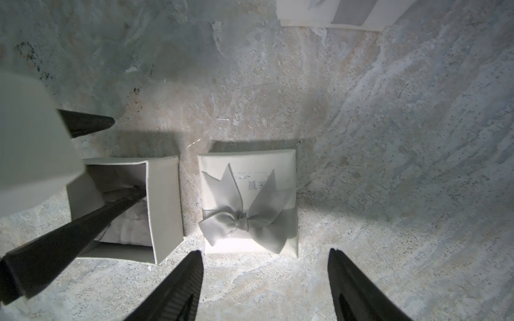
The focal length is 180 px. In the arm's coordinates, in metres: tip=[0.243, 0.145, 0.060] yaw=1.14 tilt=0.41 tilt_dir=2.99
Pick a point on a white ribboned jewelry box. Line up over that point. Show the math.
White ribboned jewelry box: pixel (252, 165)
Going straight down, the gripper lands at: (267, 234)
Offset right in the image ≈ -0.011 m
Offset up in the image ≈ 0.043 m
Image right, in the arm's axes = (cos(yaw), sin(yaw)) = (cos(1.14), sin(1.14)) = (0.418, 0.909)
Image up, in the arm's axes = (-sin(yaw), cos(yaw)) = (-0.909, 0.418)
Move = offset right × image right + offset up × image up = -0.011 × (0.418, 0.909) + 0.043 × (-0.909, 0.418) = (-0.044, 0.008) m
Target = tip + move = (0.243, 0.145) + (-0.044, 0.008) = (0.199, 0.153) m
Distance to move = √((-0.044)² + 0.008²) = 0.045 m
Lined up to begin with (within 0.02 m)? 0.045 ≥ 0.02, so no
